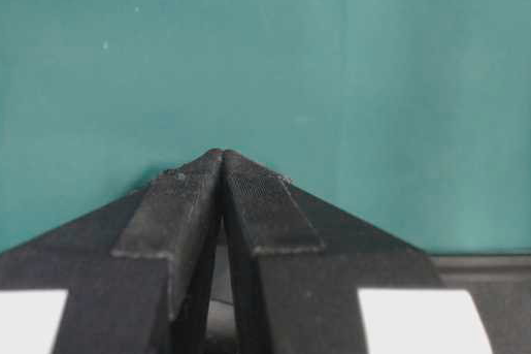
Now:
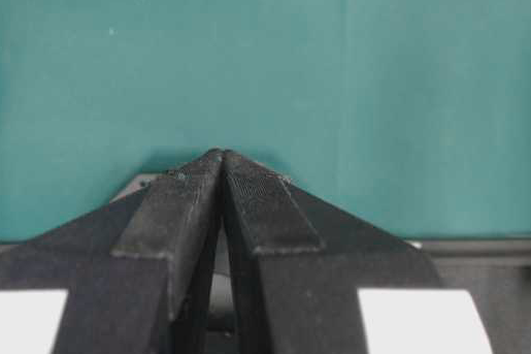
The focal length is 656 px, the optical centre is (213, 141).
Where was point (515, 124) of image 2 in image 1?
[522, 137]
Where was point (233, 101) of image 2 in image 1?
[231, 114]
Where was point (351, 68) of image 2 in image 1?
[353, 80]
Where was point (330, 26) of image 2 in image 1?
[331, 37]
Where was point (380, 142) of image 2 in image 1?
[383, 156]
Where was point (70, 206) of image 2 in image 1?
[66, 219]
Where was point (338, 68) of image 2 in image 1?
[340, 80]
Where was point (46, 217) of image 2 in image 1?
[42, 229]
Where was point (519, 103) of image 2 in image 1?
[526, 116]
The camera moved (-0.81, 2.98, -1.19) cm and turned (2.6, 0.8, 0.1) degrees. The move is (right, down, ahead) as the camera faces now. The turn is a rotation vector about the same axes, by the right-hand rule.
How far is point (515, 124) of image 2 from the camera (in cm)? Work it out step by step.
In image 1: (522, 137)
Lens distortion: small
With the camera's turn undone = (522, 137) rotated by (-2.6, -0.8, -0.1) degrees = (511, 166)
Shift in y = 166 − 124 = 42 px
Pixels from centre = 166 − 141 = 25 px
Depth = (focal length × move down − pixels from centre × move ahead) ÷ shift = (656 × 2.98 − 25 × (-1.19)) ÷ 42 = (1954.88 − (-29.75)) ÷ 42 = 1984.63 ÷ 42 = 47.3 cm
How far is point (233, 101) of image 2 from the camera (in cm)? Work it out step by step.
In image 1: (231, 114)
Lens distortion: small
With the camera's turn undone = (231, 114) rotated by (-2.6, -0.8, -0.1) degrees = (222, 144)
Shift in y = 144 − 101 = 43 px
Pixels from centre = 144 − 141 = 3 px
Depth = (focal length × move down − pixels from centre × move ahead) ÷ shift = (656 × 2.98 − 3 × (-1.19)) ÷ 43 = (1954.88 − (-3.57)) ÷ 43 = 1958.45 ÷ 43 = 45.5 cm
